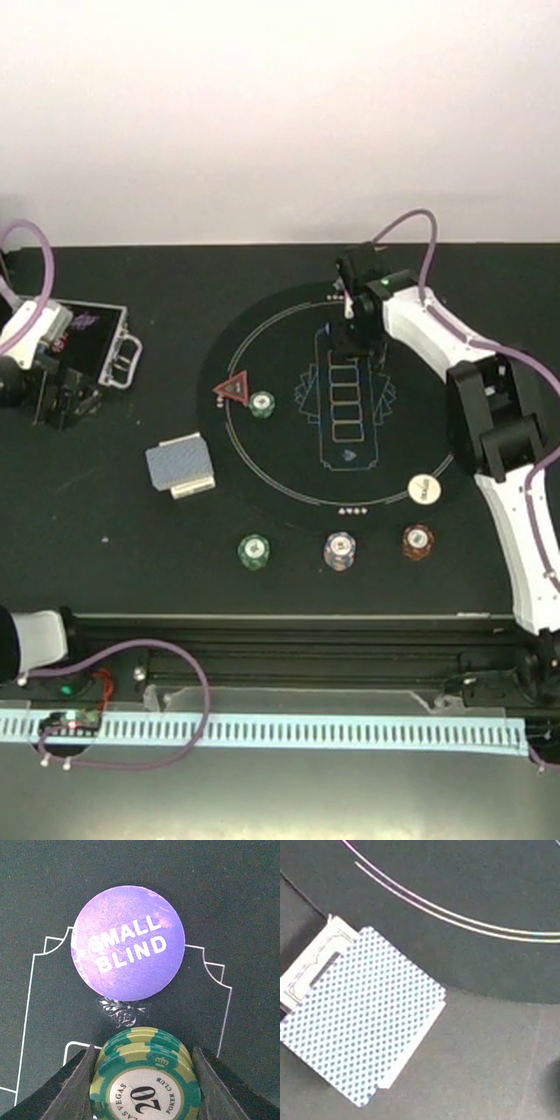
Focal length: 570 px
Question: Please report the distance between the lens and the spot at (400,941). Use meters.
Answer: About 0.385 m.

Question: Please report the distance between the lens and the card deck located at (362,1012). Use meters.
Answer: About 0.329 m.

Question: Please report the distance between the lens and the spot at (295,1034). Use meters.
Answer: About 0.312 m.

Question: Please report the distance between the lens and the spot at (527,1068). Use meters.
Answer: About 0.402 m.

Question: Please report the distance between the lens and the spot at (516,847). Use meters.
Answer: About 0.433 m.

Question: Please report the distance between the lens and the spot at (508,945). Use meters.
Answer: About 0.414 m.

